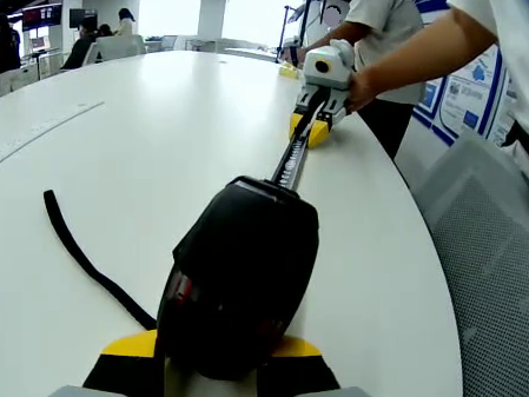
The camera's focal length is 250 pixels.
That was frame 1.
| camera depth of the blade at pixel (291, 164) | 28.2 cm |
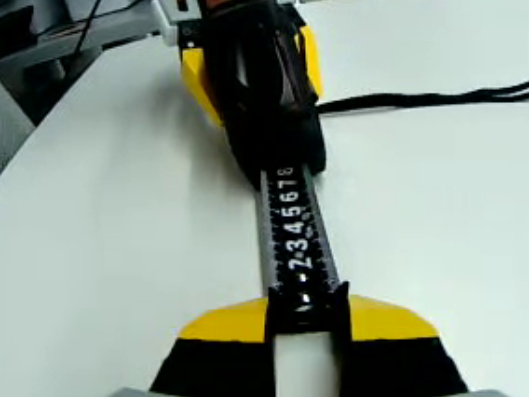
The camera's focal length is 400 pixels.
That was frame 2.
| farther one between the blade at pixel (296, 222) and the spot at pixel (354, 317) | The blade at pixel (296, 222) |
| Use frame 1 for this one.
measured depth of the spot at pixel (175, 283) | 7.2 cm |
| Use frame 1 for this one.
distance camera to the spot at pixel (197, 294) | 7.0 cm |
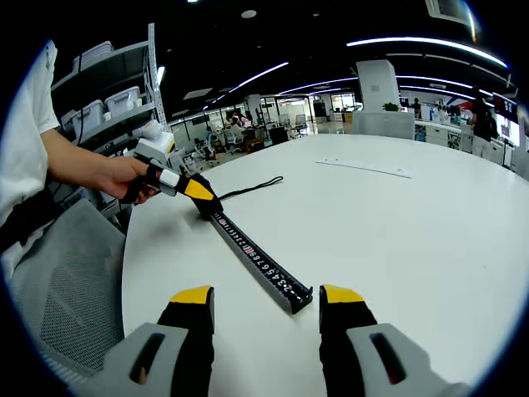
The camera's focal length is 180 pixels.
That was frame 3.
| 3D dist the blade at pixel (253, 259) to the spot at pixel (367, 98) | 535.1 cm |
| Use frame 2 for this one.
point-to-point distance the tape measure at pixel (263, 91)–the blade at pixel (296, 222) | 6.2 cm |
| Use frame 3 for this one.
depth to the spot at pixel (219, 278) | 19.5 cm |
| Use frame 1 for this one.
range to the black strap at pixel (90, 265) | 13.1 cm |
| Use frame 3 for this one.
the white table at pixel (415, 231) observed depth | 17.5 cm |
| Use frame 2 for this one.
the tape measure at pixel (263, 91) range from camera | 17.4 cm |
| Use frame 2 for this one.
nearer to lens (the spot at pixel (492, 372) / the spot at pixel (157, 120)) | The spot at pixel (492, 372) |
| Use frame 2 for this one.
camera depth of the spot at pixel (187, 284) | 15.9 cm |
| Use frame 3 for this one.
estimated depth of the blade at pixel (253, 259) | 20.0 cm |
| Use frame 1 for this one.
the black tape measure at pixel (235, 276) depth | 7.2 cm |
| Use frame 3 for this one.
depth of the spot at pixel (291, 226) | 26.2 cm |
